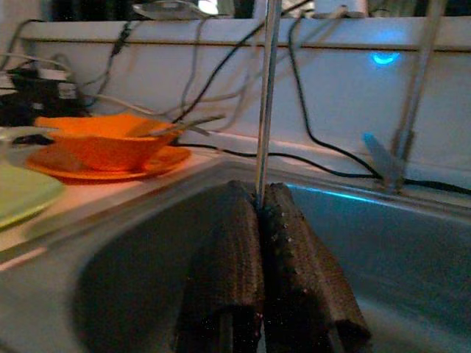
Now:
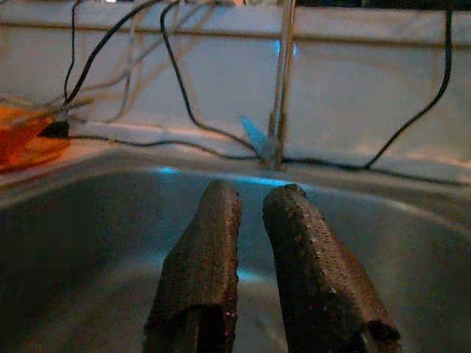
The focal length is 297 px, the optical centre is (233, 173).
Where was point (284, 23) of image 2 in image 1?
[426, 34]
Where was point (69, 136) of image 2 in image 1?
[179, 143]
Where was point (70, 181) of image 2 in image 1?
[198, 190]
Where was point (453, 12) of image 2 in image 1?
out of view
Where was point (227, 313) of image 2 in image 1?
on the gripper
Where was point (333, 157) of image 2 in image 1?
[467, 183]
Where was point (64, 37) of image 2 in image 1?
[186, 52]
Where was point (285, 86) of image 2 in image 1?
[418, 103]
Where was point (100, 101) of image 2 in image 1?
[213, 111]
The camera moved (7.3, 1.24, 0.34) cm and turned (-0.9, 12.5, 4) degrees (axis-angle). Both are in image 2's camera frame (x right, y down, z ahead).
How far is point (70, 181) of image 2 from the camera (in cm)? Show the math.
Match in image 1: (198, 190)
Lens distortion: small
With the camera's turn undone = (198, 190) rotated by (0.9, -12.5, -4) degrees = (131, 191)
Disparity in x = 131 - 70 = 61 px
Pixels from centre = 131 - 233 = -102 px
Depth = (focal length × move right - pixels from centre × move ahead) / disparity = (297 × 7.3 - (-102) × 0.34) / 61 = (2168.1 - (-34.68)) / 61 = 2202.78 / 61 = 36.1 cm
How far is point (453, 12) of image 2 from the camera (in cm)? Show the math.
Match in image 1: out of view, so can't triangulate
Depth by eye ≈ 37.3 cm
